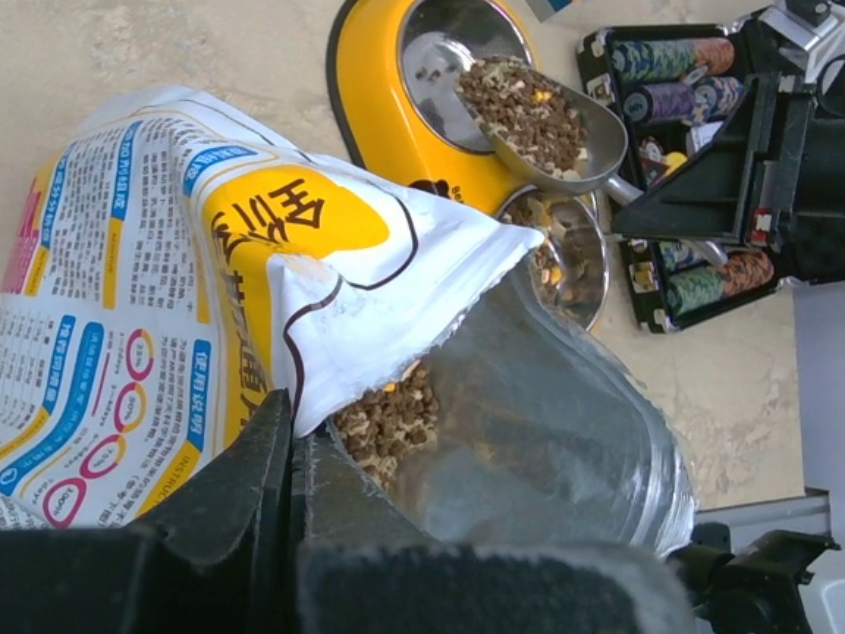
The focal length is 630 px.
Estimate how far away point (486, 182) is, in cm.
49.9
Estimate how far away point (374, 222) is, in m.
0.180
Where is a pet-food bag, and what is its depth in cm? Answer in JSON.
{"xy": [232, 272], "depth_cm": 16.4}
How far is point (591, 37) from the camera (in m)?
0.601
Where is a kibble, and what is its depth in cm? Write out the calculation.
Pixel: (514, 99)
Opposite edges: (472, 66), (585, 155)
Span in pixels = sqrt((585 - 472)^2 + (155 - 66)^2) = 144 px
Real span ≈ 11.1 cm
Distance = focal length * real span / span in pixels = 630 * 11.1 / 144 = 48.6 cm
